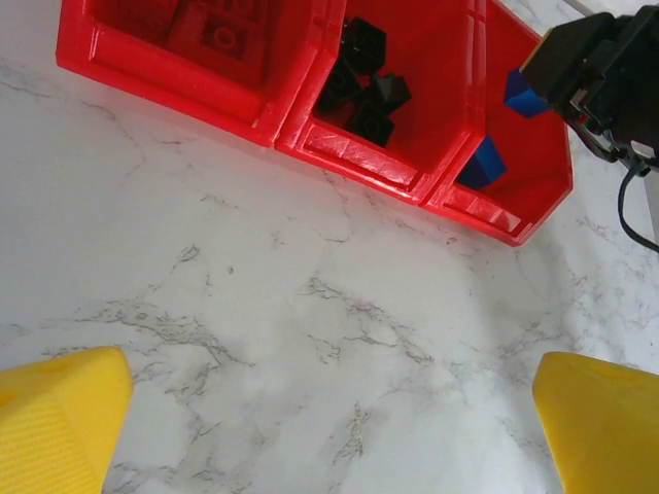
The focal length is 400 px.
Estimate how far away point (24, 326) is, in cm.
19.5
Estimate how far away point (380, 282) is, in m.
0.310
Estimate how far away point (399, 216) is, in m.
0.332
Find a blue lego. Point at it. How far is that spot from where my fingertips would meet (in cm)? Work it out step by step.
Where the fingertips would meet: at (332, 370), depth ≈ 9.5 cm
Blue lego: at (520, 97), depth ≈ 31.5 cm
Ahead = object depth - fingertip depth = 31.5 - 9.5 = 22.0 cm
Right of the fingertips ≈ 15.0 cm
Down from the fingertips ≈ -14.6 cm
Straight-line distance = √(ahead² + right² + down²) = √(22.0² + 15.0² + (-14.6)²) = 30.4 cm
